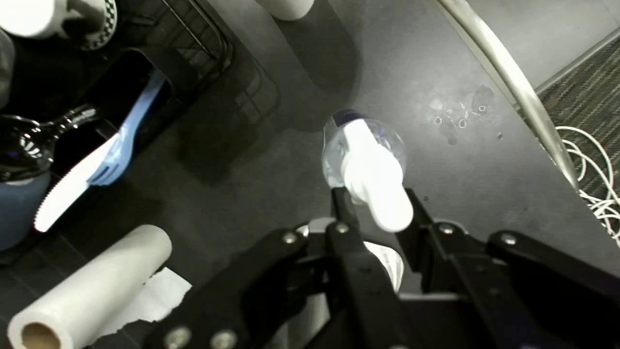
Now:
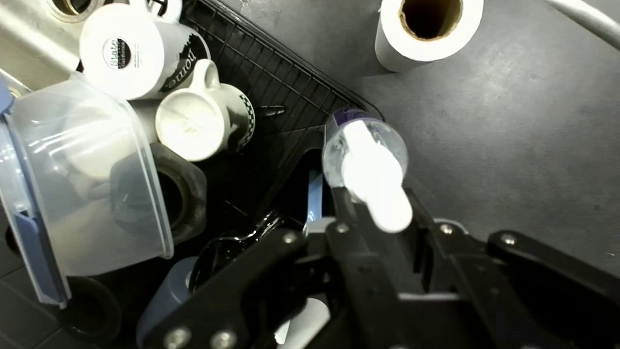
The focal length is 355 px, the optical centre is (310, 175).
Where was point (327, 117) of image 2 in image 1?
[195, 42]
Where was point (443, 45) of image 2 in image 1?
out of view
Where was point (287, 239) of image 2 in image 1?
on the gripper
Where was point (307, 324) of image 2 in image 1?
[132, 244]
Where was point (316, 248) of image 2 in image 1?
on the gripper
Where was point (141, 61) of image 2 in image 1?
out of view
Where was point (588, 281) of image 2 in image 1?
on the gripper
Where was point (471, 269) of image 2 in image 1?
on the gripper
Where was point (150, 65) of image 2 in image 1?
out of view
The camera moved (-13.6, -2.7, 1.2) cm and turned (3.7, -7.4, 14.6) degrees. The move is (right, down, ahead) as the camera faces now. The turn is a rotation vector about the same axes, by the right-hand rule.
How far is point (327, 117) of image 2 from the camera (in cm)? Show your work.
In image 1: (195, 42)
Lens distortion: small
Without the rotation = (195, 42) rotated by (-3.7, 7.4, -14.6) degrees = (220, 97)
Disparity in x = 220 - 327 = -107 px
Pixels from centre = 220 - 310 = -90 px
Depth = (focal length * move right - pixels from centre * move ahead) / disparity = (355 * (-13.6) - (-90) * 1.2) / (-107) = (-4828 - (-108)) / (-107) = -4720 / (-107) = 44.1 cm
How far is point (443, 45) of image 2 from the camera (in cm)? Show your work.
In image 1: out of view, so can't triangulate
Depth by eye: about 23.9 cm
